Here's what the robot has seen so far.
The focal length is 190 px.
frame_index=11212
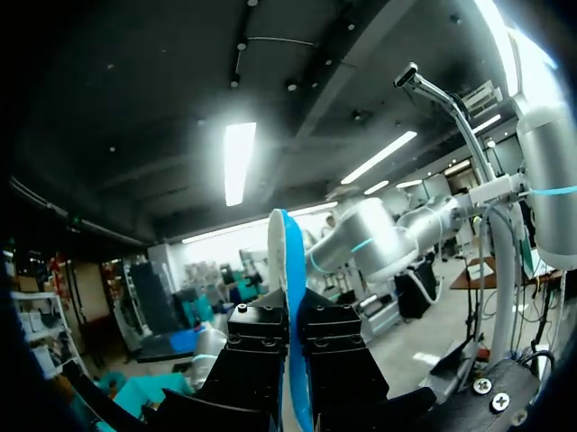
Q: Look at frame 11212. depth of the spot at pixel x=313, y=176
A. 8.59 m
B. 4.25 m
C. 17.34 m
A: B
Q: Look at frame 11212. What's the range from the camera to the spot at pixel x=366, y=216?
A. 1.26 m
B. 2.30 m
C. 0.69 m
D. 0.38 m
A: D
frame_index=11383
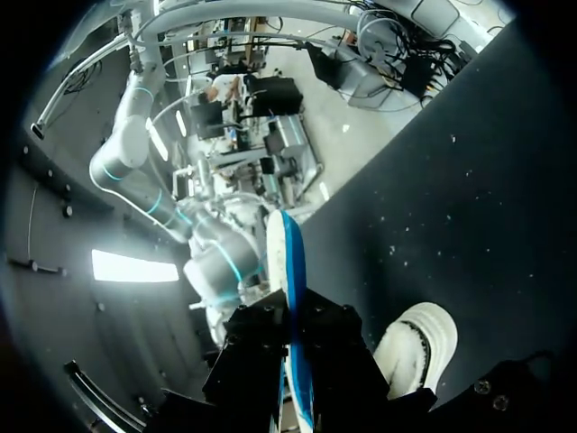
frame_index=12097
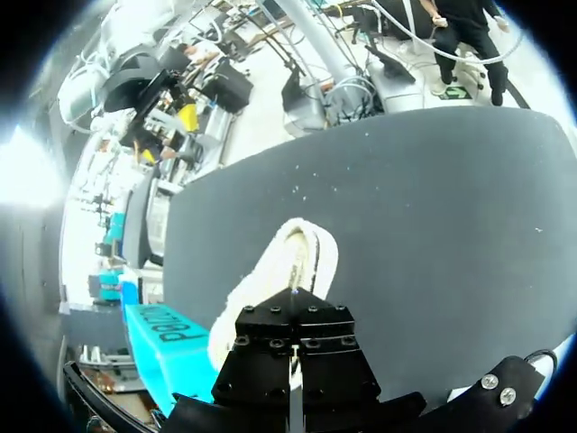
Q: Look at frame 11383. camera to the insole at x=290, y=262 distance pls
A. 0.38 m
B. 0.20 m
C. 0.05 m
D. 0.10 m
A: D
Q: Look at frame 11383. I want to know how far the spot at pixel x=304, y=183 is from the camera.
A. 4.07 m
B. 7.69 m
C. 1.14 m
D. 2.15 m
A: D
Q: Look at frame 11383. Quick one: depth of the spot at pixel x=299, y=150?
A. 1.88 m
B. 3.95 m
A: A
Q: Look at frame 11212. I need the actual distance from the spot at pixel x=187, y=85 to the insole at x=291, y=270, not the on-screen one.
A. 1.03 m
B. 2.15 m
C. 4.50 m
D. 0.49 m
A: B
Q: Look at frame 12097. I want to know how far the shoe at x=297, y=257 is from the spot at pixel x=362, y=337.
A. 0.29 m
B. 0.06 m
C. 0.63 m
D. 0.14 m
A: D
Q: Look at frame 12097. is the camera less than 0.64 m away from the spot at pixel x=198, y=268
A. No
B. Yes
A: B
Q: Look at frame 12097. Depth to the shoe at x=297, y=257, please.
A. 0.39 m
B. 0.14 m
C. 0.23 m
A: C
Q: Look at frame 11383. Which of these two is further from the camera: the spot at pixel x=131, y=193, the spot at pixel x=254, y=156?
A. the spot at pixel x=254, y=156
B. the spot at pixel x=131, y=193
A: A
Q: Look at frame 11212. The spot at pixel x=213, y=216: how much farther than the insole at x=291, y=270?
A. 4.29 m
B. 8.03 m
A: A
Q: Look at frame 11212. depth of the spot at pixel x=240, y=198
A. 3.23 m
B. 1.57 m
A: A
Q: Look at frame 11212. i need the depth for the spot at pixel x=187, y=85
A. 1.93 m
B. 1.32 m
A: B
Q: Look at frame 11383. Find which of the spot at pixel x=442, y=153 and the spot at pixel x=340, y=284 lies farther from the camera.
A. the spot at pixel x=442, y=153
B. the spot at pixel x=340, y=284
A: B
